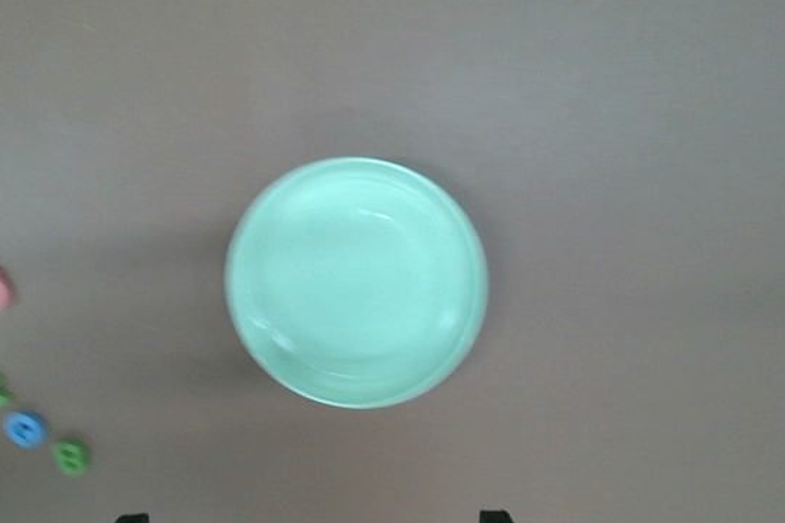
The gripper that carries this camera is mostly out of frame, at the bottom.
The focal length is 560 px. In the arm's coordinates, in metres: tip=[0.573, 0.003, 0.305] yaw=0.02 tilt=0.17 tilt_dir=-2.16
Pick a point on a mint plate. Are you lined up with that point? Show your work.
Mint plate: at (357, 281)
Where the gripper would land: (370, 298)
Offset right in the image ≈ -0.010 m
Offset up in the image ≈ 0.014 m
Image right, in the arm's axes = (cos(yaw), sin(yaw)) = (cos(0.02), sin(0.02)) = (1.000, 0.020)
Image up, in the arm's axes = (-sin(yaw), cos(yaw)) = (-0.020, 1.000)
Move = offset right × image right + offset up × image up = -0.010 × (1.000, 0.020) + 0.014 × (-0.020, 1.000) = (-0.010, 0.014) m
Target = tip + move = (0.573, 0.003) + (-0.010, 0.014) = (0.563, 0.017) m
Distance to move = √((-0.010)² + 0.014²) = 0.017 m
Lined up (within 0.02 m)? 0.017 < 0.02, so yes
